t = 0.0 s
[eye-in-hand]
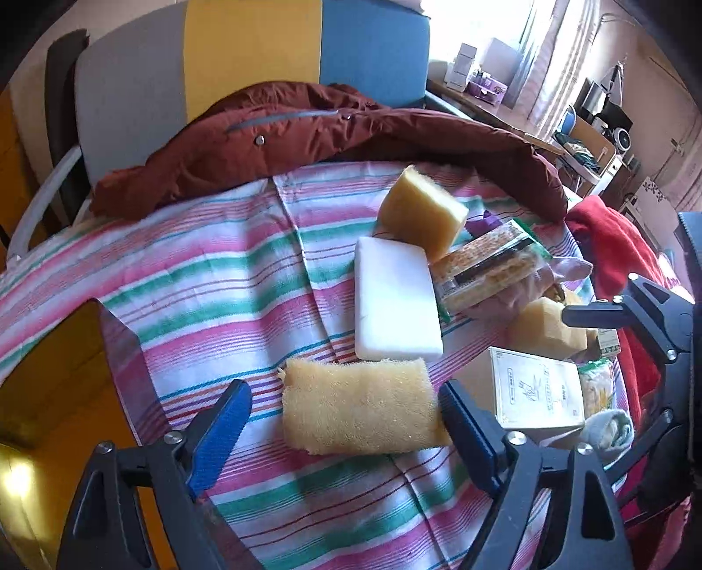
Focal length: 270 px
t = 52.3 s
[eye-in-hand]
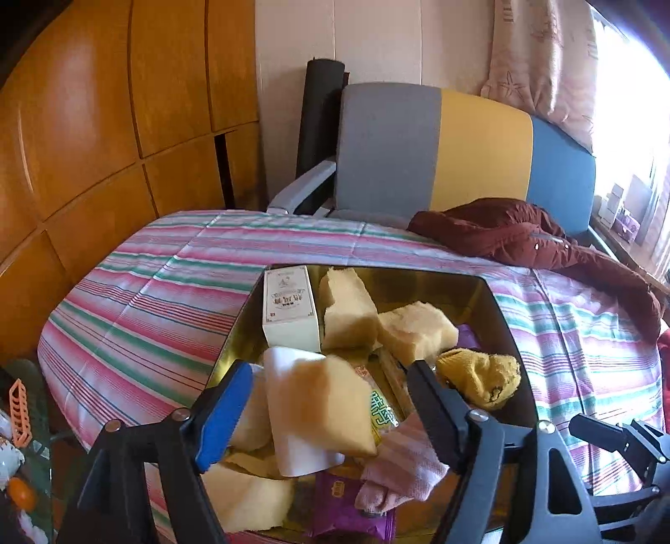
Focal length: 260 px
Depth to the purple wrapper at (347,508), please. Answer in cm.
13.3
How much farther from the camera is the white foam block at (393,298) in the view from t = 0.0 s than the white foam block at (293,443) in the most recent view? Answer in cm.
3.2
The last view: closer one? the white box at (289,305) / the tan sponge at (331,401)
tan sponge
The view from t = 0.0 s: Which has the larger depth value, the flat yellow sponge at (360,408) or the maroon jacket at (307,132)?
maroon jacket
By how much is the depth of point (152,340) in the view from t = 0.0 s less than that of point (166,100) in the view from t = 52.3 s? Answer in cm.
38.8
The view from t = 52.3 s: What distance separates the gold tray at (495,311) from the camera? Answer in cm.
24.4
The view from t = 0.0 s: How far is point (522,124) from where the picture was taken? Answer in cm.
77.7
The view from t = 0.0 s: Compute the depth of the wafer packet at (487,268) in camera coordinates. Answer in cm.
18.3
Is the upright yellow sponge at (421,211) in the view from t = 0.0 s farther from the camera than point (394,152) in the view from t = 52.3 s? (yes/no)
no
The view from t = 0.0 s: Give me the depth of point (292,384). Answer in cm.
11.2
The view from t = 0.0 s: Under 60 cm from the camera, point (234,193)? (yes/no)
yes
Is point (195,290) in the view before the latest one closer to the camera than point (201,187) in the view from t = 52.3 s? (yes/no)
yes
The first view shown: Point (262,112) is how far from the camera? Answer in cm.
22.2
